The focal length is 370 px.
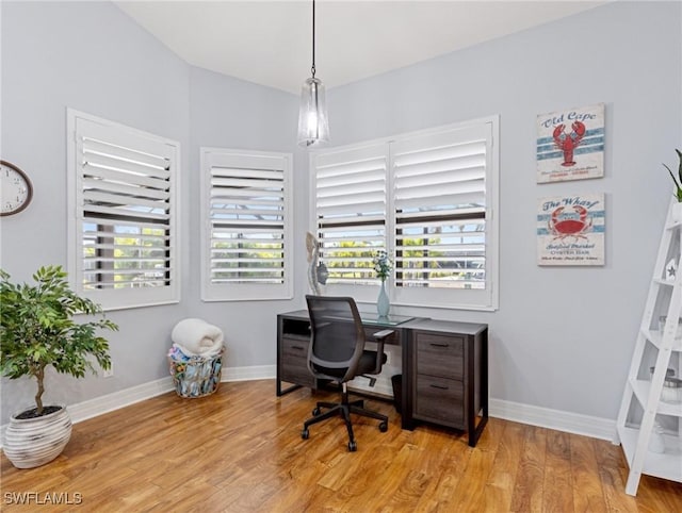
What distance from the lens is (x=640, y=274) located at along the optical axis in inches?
97.9

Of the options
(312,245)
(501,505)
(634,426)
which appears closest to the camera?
(501,505)

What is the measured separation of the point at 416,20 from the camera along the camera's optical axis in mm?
2857

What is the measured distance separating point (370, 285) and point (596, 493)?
2167 mm

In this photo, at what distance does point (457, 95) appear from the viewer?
315 cm

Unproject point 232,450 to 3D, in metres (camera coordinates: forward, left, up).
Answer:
(2.44, 0.71, -1.28)

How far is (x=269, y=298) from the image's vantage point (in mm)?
3863

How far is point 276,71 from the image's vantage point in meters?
3.64

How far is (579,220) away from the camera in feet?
8.66

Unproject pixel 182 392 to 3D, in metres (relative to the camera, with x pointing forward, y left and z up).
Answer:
(3.32, 1.42, -1.22)

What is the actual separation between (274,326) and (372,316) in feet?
3.85

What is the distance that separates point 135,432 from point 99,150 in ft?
7.23

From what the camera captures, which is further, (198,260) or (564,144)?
(198,260)

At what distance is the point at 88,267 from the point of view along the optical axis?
9.59ft

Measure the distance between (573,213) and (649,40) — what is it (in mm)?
1200

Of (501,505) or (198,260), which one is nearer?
(501,505)

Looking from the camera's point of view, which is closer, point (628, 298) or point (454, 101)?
point (628, 298)

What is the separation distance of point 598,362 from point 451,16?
9.02 feet

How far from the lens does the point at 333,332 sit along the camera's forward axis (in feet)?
8.71

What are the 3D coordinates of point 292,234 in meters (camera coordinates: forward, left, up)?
(3.93, 0.52, 0.23)

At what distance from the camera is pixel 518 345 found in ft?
9.45

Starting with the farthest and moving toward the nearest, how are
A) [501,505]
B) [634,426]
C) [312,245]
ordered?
[312,245]
[634,426]
[501,505]

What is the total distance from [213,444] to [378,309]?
1.62m
